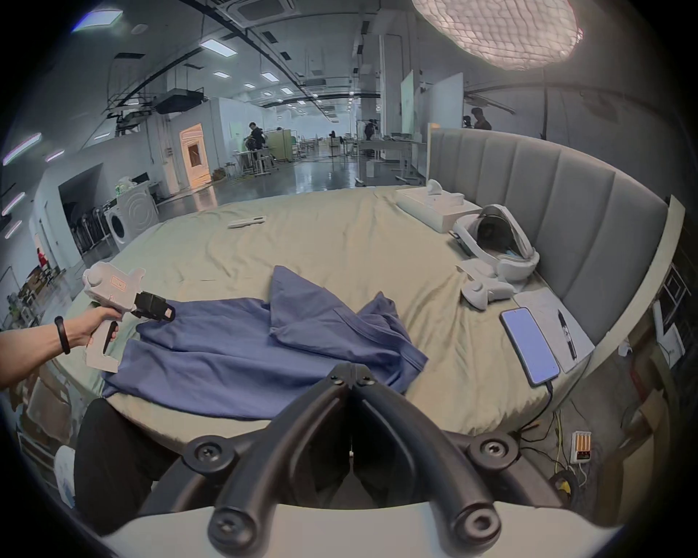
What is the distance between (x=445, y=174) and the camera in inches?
33.25

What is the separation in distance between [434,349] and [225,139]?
300.49 inches

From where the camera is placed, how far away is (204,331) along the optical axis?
0.328 metres

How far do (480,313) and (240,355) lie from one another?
437 millimetres

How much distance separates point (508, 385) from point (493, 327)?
119 mm

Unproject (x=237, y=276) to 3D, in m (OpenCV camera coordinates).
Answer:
(-0.276, -0.007, 0.468)

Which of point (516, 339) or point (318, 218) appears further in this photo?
point (318, 218)

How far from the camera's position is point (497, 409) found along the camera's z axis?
20.1 cm

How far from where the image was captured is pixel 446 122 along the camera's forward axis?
2.196m

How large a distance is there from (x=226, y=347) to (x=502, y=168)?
0.862 metres

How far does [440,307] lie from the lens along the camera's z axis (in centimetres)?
36.6

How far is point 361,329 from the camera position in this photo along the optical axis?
28.5 centimetres

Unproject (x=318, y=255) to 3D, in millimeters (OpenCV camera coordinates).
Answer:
(-79, -61, 528)

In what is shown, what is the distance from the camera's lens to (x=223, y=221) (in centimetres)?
80.0

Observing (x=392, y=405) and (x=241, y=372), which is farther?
(x=241, y=372)

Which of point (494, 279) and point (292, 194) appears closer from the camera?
point (494, 279)

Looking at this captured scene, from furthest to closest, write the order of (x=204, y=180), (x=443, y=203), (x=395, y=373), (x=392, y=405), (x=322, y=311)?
1. (x=204, y=180)
2. (x=443, y=203)
3. (x=322, y=311)
4. (x=395, y=373)
5. (x=392, y=405)

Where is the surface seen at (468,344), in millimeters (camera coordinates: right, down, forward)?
(197, 108, 293)

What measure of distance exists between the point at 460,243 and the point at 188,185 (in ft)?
26.765

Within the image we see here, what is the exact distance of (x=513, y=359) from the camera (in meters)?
0.258

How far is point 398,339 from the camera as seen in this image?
259 mm

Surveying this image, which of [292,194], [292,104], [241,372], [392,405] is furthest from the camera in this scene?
[292,104]

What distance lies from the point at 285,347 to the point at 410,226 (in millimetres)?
534
